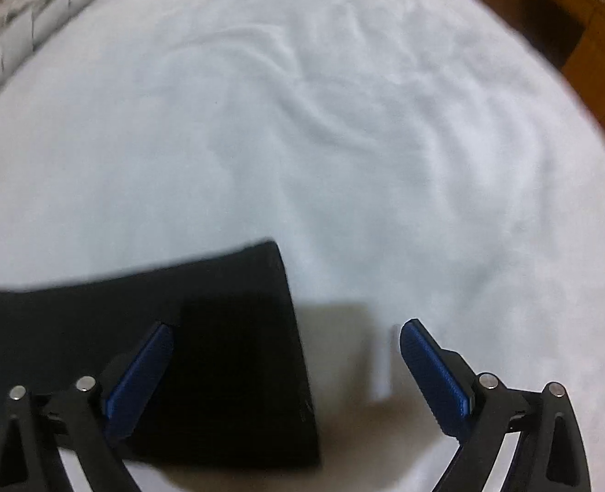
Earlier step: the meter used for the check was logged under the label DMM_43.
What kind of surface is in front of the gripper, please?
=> It is a pale, slightly wrinkled surface that looks like fabric.
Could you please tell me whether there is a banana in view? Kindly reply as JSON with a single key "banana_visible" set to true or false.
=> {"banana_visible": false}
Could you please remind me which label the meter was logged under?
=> The meter was logged under the label DMM_43.
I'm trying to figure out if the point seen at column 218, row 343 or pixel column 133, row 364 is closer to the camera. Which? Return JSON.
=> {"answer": "pixel column 133, row 364"}
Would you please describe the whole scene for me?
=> A dark, flat item with a squared corner lies at the left on a pale, wrinkled surface that looks like fabric. Two dark gripper fingers with blue pads reach in from the bottom of the view, and a brown area shows at the top right corner.
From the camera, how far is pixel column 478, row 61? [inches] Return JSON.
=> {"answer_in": 8.6}
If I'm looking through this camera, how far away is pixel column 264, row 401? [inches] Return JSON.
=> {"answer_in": 4.7}
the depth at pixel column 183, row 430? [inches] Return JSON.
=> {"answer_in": 4.5}
